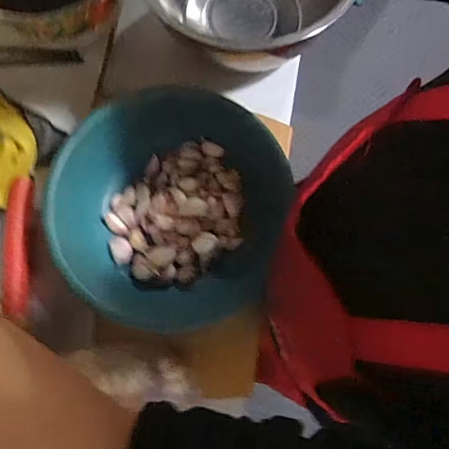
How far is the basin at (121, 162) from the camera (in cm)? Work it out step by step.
Edge pixels: (42, 205), (290, 205)
Real size ≈ 30.6 cm
Apparent size = 290 - 42 = 248 px
Focal length ≈ 470 px
Depth = focal length · real size / apparent size = 470 · 30.6 / 248 = 58.0 cm
